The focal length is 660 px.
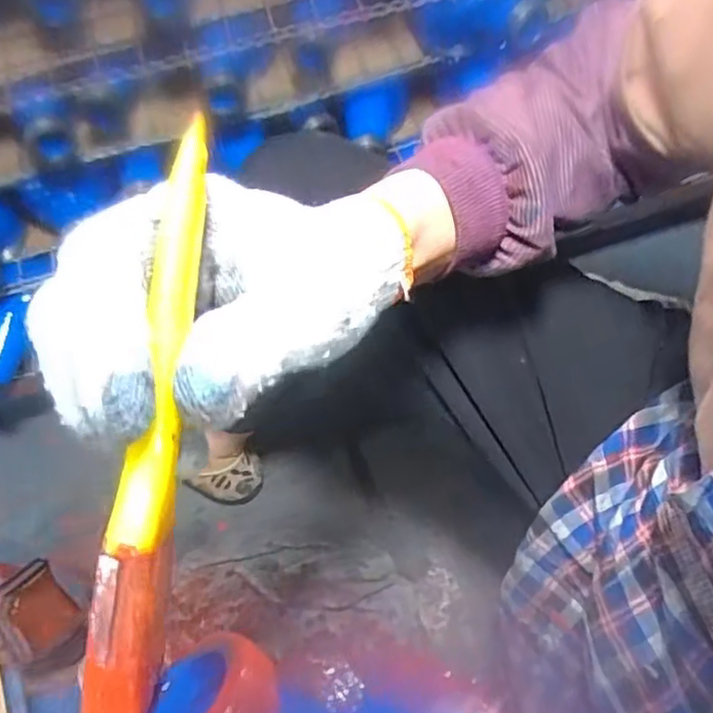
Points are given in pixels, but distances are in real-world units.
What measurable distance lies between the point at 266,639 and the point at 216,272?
1.871ft

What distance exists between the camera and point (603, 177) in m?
0.340

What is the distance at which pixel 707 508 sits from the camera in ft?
0.841

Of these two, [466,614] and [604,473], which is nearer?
[604,473]

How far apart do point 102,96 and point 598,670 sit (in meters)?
0.535

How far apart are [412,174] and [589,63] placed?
120 millimetres

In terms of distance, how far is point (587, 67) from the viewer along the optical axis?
1.081ft

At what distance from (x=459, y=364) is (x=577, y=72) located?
17.0 centimetres

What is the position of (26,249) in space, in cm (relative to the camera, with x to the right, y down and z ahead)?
(-34.6, -11.2, 69.1)

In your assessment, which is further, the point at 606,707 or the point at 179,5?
the point at 179,5

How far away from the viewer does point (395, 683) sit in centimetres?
65.5

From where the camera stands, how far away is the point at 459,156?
304 mm

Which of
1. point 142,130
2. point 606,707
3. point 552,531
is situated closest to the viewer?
point 606,707

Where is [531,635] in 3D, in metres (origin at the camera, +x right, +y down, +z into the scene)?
(0.125, 0.199, 0.461)

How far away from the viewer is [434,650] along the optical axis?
67.4cm

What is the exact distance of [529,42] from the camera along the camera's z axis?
53.5 cm

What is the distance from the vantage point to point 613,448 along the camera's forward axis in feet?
1.318

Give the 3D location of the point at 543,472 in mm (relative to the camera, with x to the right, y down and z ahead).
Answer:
(123, 76, 429)

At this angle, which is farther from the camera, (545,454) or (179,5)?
(179,5)

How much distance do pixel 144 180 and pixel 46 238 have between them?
0.429 ft

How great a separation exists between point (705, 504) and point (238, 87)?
1.573 feet

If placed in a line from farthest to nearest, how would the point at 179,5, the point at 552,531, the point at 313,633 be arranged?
1. the point at 313,633
2. the point at 179,5
3. the point at 552,531

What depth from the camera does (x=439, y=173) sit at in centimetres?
29.2
